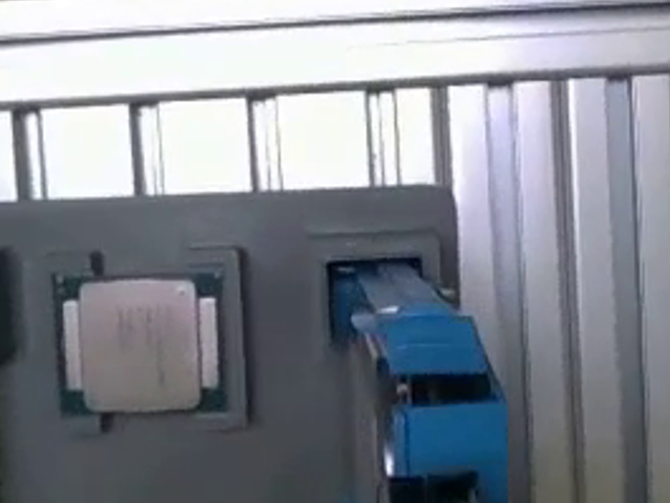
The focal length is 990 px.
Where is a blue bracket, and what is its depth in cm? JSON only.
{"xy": [451, 415], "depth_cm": 17.5}
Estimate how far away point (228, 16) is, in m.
0.329
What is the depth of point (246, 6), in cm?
32.9
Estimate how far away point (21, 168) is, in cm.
33.3
